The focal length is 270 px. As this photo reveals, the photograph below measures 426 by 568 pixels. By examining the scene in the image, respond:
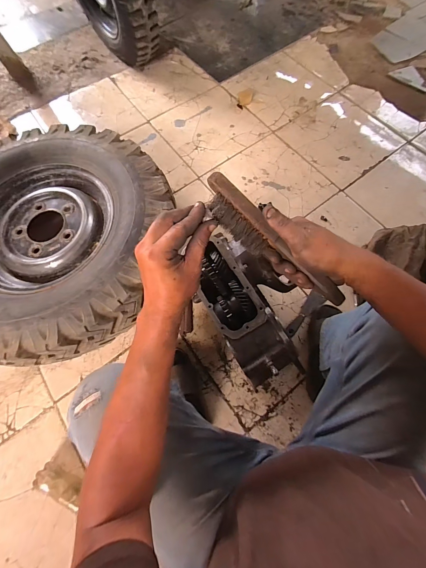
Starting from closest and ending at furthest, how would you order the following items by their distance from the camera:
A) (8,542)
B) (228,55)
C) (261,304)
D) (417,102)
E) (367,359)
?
(367,359), (261,304), (8,542), (417,102), (228,55)

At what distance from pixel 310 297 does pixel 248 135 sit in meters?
0.742

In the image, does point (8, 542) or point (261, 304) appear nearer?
point (261, 304)

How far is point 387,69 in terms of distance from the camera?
1.174 metres

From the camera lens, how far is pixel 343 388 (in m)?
0.466

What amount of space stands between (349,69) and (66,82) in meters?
1.384

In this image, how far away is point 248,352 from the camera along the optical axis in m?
0.652

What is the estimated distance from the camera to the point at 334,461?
1.217 ft

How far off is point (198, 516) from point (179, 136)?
1208 mm

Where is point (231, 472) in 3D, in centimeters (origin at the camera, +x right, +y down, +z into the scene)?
(3.3, 30.5, 47.4)

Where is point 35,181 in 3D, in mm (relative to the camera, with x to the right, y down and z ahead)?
(-590, -348, 915)

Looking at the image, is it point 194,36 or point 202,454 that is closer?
point 202,454

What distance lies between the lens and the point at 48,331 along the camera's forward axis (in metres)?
0.714

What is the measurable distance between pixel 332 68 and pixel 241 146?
663 mm

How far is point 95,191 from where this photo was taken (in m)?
0.901

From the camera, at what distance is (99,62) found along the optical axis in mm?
1338

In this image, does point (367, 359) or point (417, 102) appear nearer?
point (367, 359)

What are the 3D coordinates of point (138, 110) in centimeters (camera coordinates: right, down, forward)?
(-33.4, -79.3, 118.7)

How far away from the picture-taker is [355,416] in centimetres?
44.8

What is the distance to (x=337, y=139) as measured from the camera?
3.485ft

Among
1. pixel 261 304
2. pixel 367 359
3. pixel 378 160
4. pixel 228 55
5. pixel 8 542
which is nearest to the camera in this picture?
pixel 367 359

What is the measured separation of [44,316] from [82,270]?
14.3 centimetres

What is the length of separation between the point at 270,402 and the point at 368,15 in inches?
78.98
